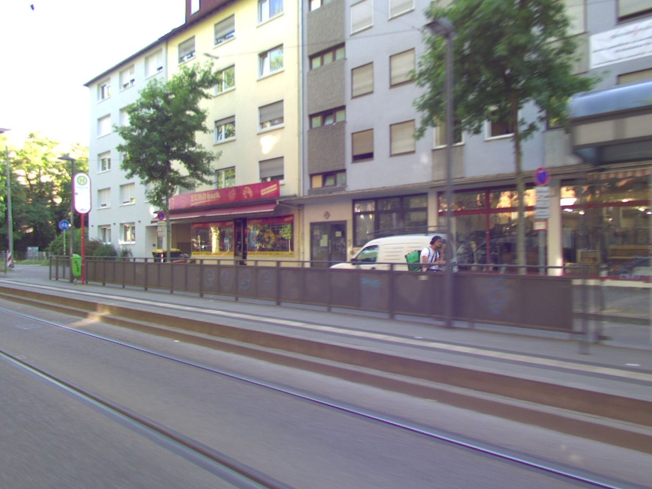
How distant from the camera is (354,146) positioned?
789 inches

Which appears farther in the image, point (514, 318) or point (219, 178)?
point (219, 178)

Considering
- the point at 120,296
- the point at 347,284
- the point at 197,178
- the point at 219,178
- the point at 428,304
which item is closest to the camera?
the point at 428,304

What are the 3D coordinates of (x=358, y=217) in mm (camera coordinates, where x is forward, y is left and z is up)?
(20065, -1430, 1151)

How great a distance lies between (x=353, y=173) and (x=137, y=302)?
1194cm

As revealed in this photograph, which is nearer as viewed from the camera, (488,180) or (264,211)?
(488,180)

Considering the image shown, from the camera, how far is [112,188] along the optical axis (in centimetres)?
3509

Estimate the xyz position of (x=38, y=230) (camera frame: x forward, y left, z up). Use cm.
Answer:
(5748, 3617, 168)

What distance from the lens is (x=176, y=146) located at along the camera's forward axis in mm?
23400

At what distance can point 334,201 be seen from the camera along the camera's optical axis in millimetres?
20436

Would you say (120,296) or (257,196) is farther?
(257,196)

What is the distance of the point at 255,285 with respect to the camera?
1015cm

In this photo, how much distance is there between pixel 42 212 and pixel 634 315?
5772 cm

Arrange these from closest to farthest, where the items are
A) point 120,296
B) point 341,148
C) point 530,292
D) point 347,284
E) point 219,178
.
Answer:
point 530,292, point 347,284, point 120,296, point 341,148, point 219,178

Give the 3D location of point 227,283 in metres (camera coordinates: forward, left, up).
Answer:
(10.91, 2.35, -0.91)

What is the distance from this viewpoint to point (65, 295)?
38.7 feet

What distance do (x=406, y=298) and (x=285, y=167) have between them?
636 inches

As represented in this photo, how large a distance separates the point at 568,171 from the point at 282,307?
30.5 feet

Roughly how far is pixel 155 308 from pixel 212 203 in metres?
17.2

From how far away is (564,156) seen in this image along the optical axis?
47.2ft

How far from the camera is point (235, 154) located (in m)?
25.4

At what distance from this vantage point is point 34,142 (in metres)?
58.4

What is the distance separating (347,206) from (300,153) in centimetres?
398
